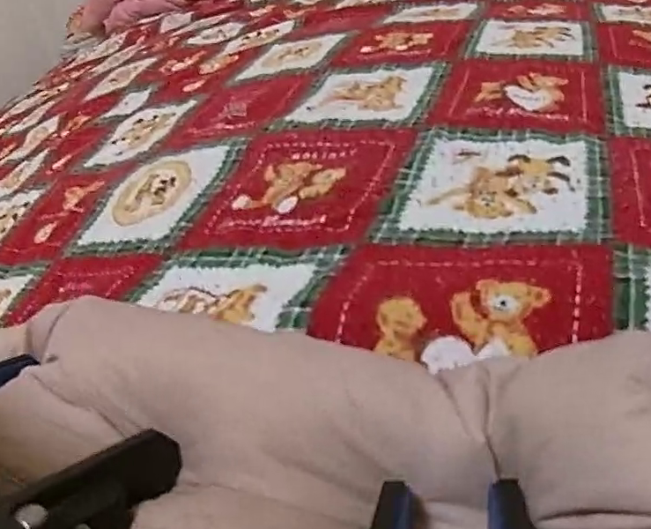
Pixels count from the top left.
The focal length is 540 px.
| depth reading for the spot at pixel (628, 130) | 8.7 inches |
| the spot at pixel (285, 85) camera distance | 13.9 inches |
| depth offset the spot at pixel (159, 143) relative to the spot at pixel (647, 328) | 8.4 inches |
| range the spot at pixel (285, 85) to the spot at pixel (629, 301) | 10.9 inches |
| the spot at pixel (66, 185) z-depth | 13.9 inches |
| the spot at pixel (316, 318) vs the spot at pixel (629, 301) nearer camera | The spot at pixel (629, 301) |
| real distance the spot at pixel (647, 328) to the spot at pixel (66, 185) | 14.3 inches |
